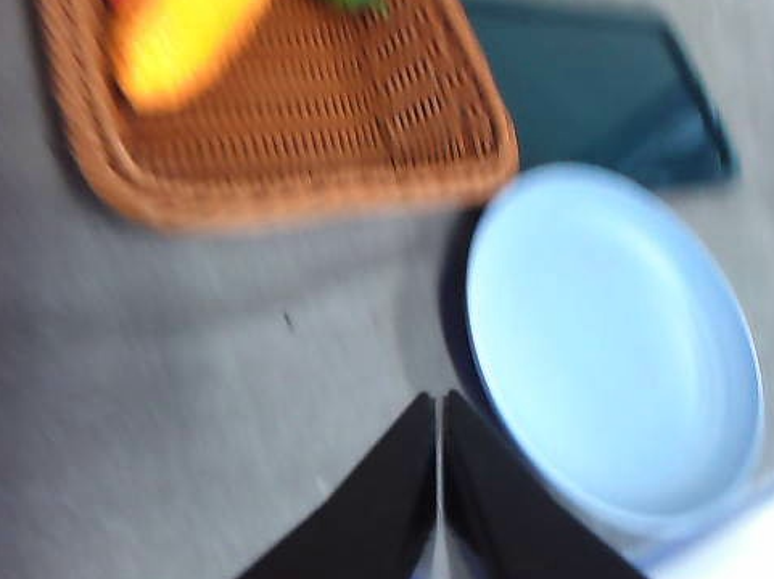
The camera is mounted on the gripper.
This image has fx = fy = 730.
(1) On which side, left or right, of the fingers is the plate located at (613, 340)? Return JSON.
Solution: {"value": "right"}
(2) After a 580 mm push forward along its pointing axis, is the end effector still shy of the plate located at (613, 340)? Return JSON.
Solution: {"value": false}
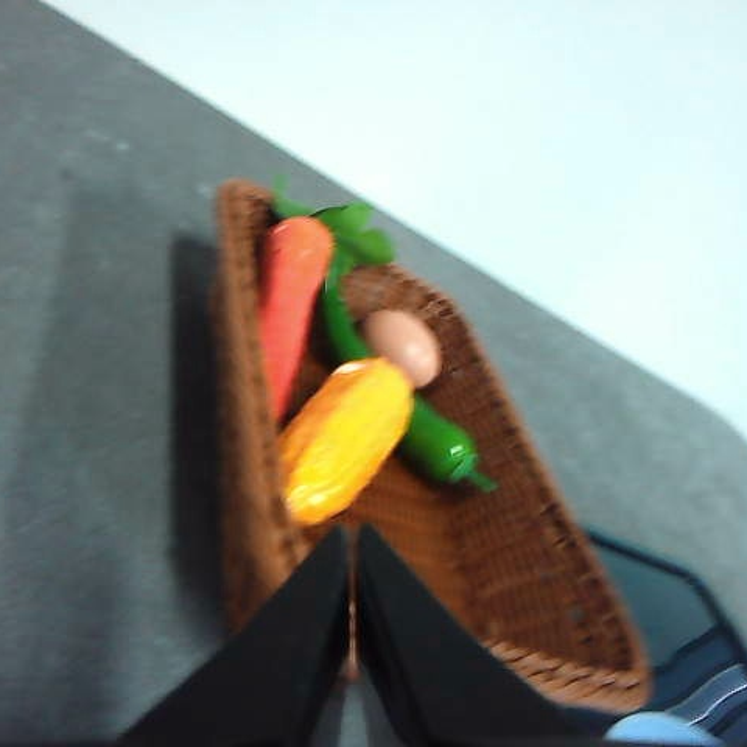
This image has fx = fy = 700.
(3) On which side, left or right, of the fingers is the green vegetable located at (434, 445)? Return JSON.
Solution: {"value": "right"}
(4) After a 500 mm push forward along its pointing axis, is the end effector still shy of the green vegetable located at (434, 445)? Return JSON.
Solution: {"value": false}
